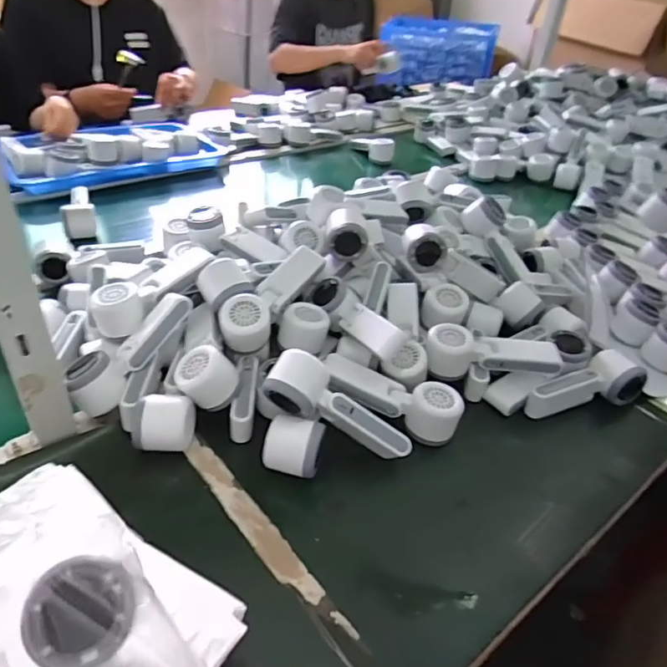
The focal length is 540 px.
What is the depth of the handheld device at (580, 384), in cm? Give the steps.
Endpoints: (527, 397), (647, 378)
Physical size ≈ 15.5 cm
Apparent size = √((647 − 527)² + (397 − 378)²) = 121 px
Distance from the camera = focal length × physical size / apparent size = 540 × 15.5 / 121 = 69.2 cm
